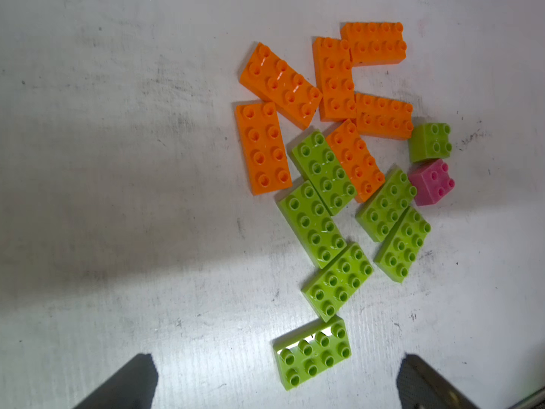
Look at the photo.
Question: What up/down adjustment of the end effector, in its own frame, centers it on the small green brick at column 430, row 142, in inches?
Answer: up: 1.8

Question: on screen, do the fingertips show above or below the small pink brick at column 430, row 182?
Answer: below

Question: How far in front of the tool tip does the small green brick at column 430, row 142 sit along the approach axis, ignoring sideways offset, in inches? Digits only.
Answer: 7.1

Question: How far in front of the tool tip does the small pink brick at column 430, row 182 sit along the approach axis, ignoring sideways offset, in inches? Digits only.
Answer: 6.5

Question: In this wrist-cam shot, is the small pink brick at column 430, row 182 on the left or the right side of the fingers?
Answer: right

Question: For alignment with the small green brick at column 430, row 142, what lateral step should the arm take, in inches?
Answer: right: 5.7

